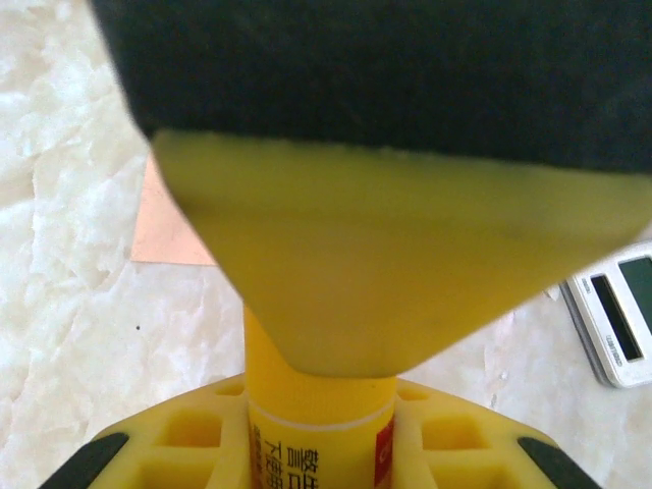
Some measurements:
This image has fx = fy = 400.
Question: Range to point x=405, y=446?
Answer: 63 mm

Question: From this vantage point, how far off is point x=415, y=392?
Answer: 81 mm

Question: I wonder if point x=90, y=83 is further away from the camera than point x=201, y=309. Yes or no?
Answer: yes

Question: Point x=381, y=475 or point x=136, y=327, farther from camera?
Answer: point x=136, y=327

Question: What is the direct line distance between point x=405, y=446 and point x=90, y=83?
Answer: 317 mm

Question: If I'm looking through this camera, how far away is point x=359, y=368?
Answer: 48 mm

